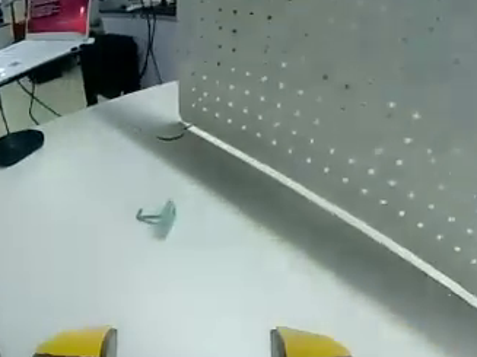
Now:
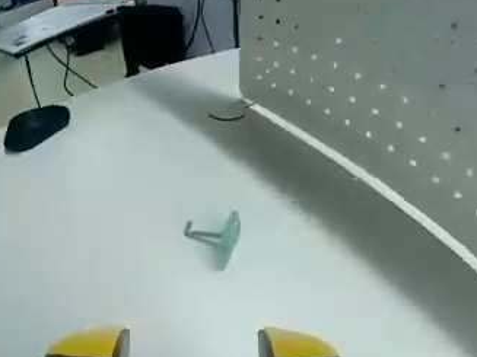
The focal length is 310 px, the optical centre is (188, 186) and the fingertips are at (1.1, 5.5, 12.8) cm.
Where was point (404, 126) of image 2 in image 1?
[316, 141]
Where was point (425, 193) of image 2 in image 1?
[338, 192]
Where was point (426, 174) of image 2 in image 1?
[337, 176]
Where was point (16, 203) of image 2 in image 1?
[7, 206]
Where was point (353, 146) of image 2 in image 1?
[275, 158]
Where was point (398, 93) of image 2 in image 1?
[314, 117]
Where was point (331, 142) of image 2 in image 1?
[257, 155]
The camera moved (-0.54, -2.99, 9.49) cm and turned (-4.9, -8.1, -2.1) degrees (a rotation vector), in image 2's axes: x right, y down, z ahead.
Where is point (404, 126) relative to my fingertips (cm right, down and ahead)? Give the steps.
Same point in image 1: (316, 141)
Lens distortion: too large to triangulate
Estimated depth ≈ 21.5 cm
Right of the camera ≈ 18.5 cm
Down from the camera ≈ -5.2 cm
Offset = (right, down, depth) − fingertips = (18.5, -5.2, 21.5) − (1.1, 5.5, 12.8) = (17.4, -10.7, 8.7) cm
If I closed now, would that point be between the fingertips? no
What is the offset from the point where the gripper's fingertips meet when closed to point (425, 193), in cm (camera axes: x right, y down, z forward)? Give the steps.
Same point in image 1: (338, 192)
Lens distortion: too large to triangulate
Estimated depth ≈ 21.8 cm
Right of the camera ≈ 21.2 cm
Down from the camera ≈ 0.6 cm
Offset = (right, down, depth) − fingertips = (21.2, 0.6, 21.8) − (1.1, 5.5, 12.8) = (20.1, -4.9, 9.0) cm
If I closed now, would that point be between the fingertips? no
